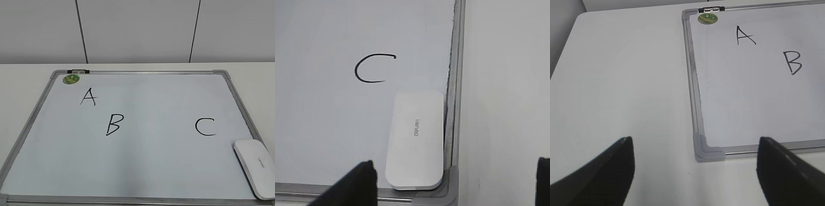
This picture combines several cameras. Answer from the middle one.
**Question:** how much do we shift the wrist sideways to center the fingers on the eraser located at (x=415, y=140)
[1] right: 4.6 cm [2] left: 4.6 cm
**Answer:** 2

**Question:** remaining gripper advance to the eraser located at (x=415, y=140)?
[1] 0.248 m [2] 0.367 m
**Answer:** 1

